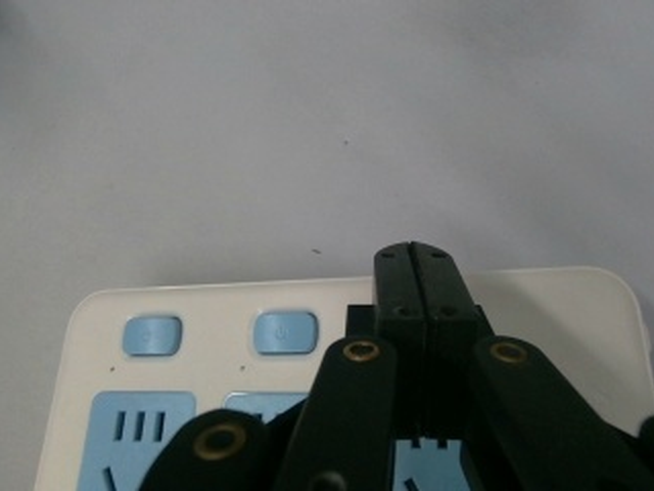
Depth reading at point (497, 244)? A rough figure will do. Tell me briefly.
Answer:
Somewhere near 0.14 m.
Which is nearer in depth, point (297, 140) or point (99, 27)? Tell me briefly.
Answer:
That would be point (297, 140).
Point (368, 203) is how far from point (634, 250)? A rough figure will do. Tell me briefly.
Answer:
Somewhere around 0.09 m.
So how far is point (605, 189) from point (297, 140)? A rough figure will do. Tell me briefly.
Answer:
Somewhere around 0.11 m.
Give an estimate of the distance between point (497, 244) and point (99, 27). A rough figure will do. Tell me briefly.
Answer:
I get 0.22 m.
When you look at this photo, can you tell me which of the two, point (103, 91) or point (605, 189), is positioned farther away from the camera that took it? Tell me briefly.
Answer:
I think point (103, 91).
How far back from the lens is point (634, 250)? A rough figure will do. Tell me briefly.
Answer:
That's 0.13 m.
Could you estimate how far point (368, 203) is from the camera? A rough figure will do. Tell me briefly.
Answer:
0.16 m or so.
